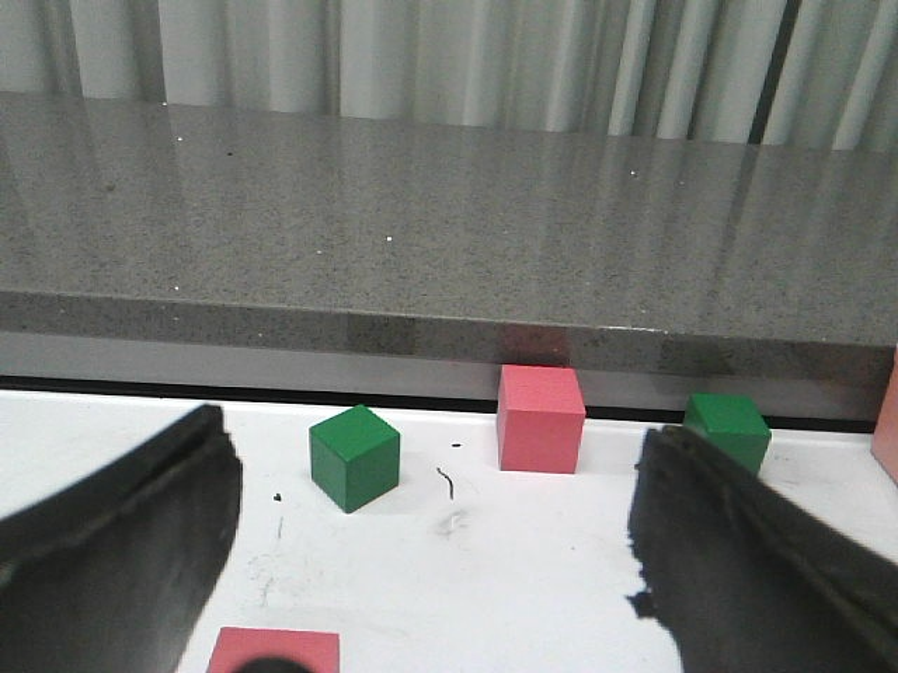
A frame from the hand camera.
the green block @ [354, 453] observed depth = 48.1 centimeters
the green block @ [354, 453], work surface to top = 5.0 centimeters
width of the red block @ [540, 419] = 6.4 centimeters
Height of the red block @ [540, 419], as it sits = 6.1 centimeters
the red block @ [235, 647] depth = 33.9 centimeters
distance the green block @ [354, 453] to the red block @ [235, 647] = 16.0 centimeters
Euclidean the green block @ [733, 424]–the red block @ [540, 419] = 15.1 centimeters
